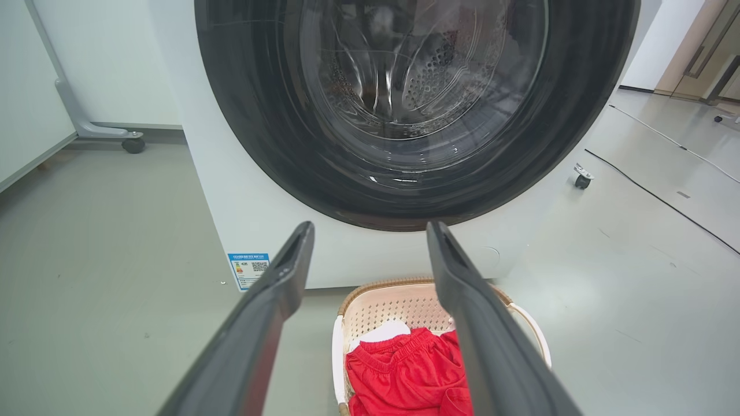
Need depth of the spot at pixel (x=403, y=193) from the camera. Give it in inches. 17.2 inches.
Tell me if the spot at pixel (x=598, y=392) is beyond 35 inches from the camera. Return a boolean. False
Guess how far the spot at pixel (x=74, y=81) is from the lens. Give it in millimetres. 820 millimetres.
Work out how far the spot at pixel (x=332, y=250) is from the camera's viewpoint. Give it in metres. 0.527 metres.
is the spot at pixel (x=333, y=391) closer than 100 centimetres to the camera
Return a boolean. True
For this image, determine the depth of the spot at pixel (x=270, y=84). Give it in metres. 0.320 metres.
